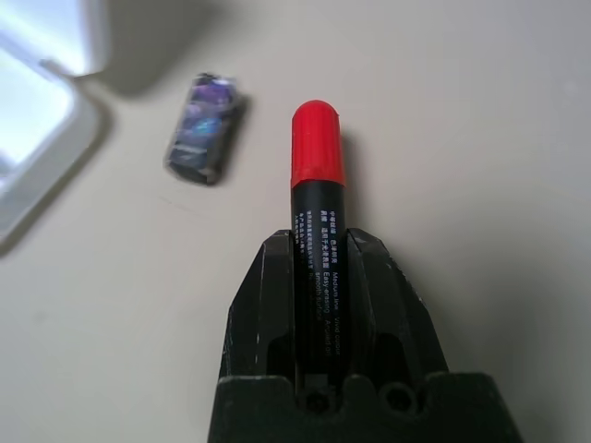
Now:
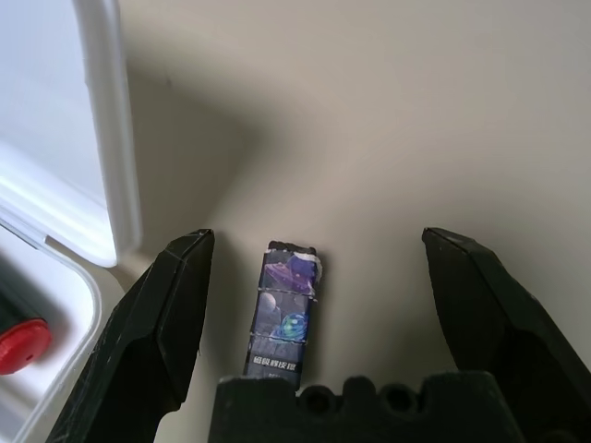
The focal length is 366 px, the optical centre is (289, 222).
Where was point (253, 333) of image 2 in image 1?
[173, 126]
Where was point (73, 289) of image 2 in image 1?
[54, 97]
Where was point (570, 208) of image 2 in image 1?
[425, 55]
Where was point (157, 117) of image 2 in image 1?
out of view
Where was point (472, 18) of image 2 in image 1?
out of view
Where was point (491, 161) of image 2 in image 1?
[373, 22]
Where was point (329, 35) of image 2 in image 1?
out of view
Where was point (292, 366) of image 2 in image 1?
[195, 145]
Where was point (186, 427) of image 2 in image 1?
[121, 190]
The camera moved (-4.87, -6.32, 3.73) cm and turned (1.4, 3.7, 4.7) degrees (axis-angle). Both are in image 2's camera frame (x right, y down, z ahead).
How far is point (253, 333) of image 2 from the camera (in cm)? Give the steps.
Match in image 1: (173, 126)
Lens distortion: small
With the camera's turn undone = (173, 126) rotated by (-1.4, -3.7, -4.7) degrees = (140, 144)
Shift in y = 144 - 333 = -189 px
Pixels from centre = 144 - 222 = -78 px
Depth = (focal length × move down - pixels from centre × move ahead) / shift = (366 × (-6.32) - (-78) × 3.73) / (-189) = (-2313.12 - (-290.94)) / (-189) = -2022.18 / (-189) = 10.7 cm
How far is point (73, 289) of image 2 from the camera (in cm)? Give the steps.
Match in image 1: (54, 97)
Lens distortion: small
With the camera's turn undone = (54, 97) rotated by (-1.4, -3.7, -4.7) degrees = (11, 123)
Shift in y = 123 - 289 = -166 px
Pixels from centre = 123 - 222 = -99 px
Depth = (focal length × move down - pixels from centre × move ahead) / shift = (366 × (-6.32) - (-99) × 3.73) / (-166) = (-2313.12 - (-369.27)) / (-166) = -1943.85 / (-166) = 11.7 cm
